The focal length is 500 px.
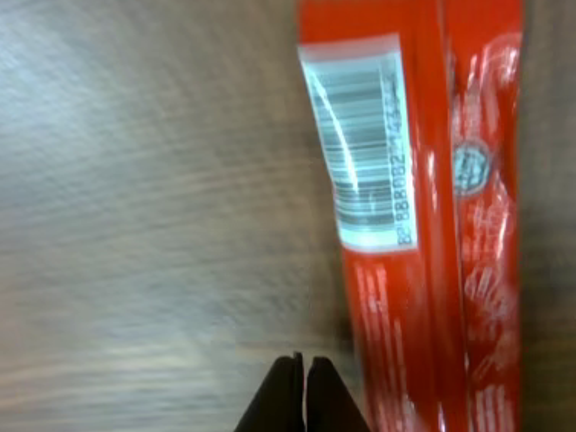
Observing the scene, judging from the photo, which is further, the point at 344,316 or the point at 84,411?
the point at 84,411

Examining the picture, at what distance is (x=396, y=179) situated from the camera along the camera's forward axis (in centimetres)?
8.2

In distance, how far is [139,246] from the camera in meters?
0.109

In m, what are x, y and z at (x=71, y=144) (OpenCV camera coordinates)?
(-0.044, -0.015, 0.103)

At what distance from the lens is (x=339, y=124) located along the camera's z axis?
0.266ft

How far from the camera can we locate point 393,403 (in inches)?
3.70

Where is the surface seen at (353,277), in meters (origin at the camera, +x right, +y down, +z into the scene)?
(0.012, 0.011, 0.091)

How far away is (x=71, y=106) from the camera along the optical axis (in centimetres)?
9.9

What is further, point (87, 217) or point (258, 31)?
point (87, 217)

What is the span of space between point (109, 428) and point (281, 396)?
7.7 centimetres

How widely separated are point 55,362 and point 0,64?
0.236 ft

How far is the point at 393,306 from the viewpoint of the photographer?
0.291 ft

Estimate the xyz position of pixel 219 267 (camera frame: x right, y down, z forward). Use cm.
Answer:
(-1.5, 1.1, 10.8)

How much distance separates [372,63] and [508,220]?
1.41 inches

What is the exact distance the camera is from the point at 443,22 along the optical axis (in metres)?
0.076

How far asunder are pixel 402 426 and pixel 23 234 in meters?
0.090

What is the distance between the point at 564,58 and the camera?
3.23 inches

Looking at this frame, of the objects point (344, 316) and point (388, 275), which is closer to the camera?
point (388, 275)

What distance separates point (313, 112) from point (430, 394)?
0.057m

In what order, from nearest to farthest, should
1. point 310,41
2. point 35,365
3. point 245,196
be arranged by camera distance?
point 310,41 < point 245,196 < point 35,365

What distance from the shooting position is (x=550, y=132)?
0.087 metres

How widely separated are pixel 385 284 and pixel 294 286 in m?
0.025

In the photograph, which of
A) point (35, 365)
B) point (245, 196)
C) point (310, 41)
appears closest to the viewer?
point (310, 41)
